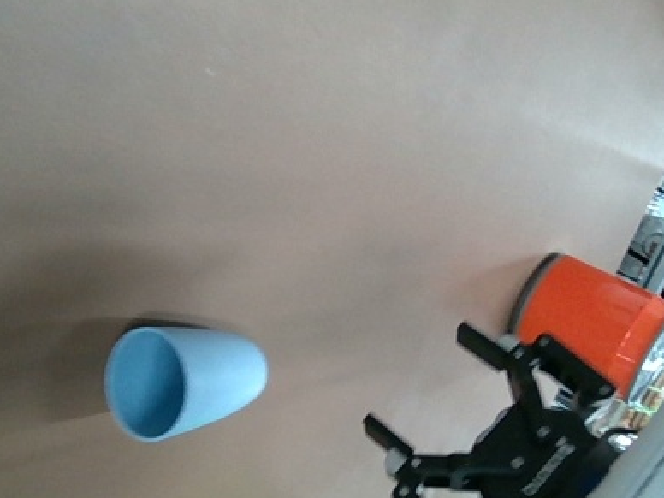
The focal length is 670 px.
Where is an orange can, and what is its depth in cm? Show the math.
Position in the image: (611, 320)
Opposite edges: (525, 284), (661, 357)
Apparent size = sqrt((661 - 525)^2 + (357 - 284)^2) = 154 px
True size: about 22.2 cm
Depth = focal length * true size / apparent size = 670 * 22.2 / 154 = 96.6 cm
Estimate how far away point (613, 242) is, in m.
1.338
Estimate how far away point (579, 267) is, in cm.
104.4
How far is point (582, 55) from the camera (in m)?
0.844
